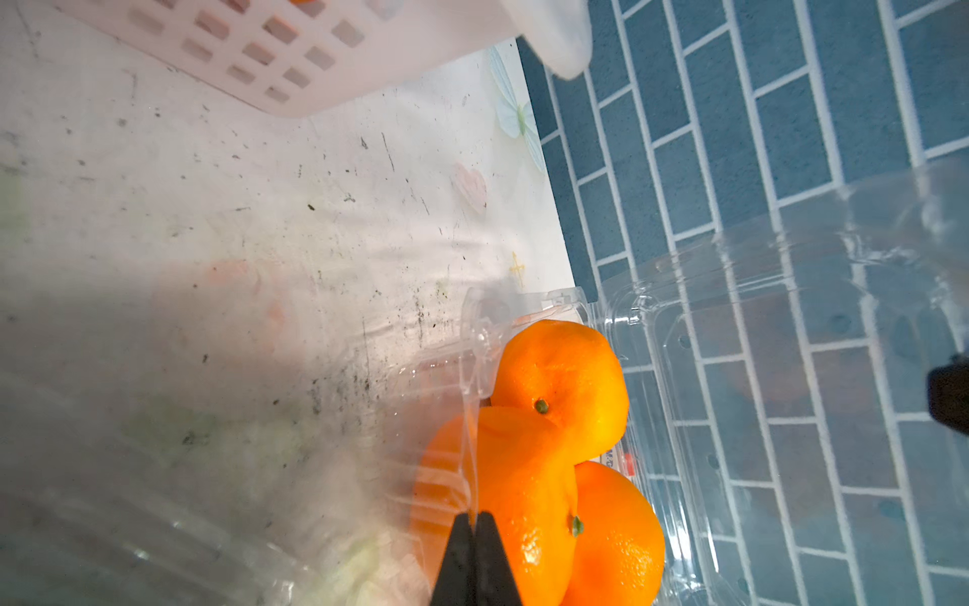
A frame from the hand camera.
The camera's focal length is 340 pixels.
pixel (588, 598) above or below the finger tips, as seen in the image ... below
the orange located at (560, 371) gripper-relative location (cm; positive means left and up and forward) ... [-3.9, 0.2, 6.4]
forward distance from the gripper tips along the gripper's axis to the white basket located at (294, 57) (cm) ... 5.9
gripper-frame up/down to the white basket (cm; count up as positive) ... 10.8
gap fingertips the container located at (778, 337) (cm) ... 36.4
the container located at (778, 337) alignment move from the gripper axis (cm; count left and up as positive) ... [-28.6, -6.7]
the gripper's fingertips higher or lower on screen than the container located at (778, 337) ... lower
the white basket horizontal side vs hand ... left
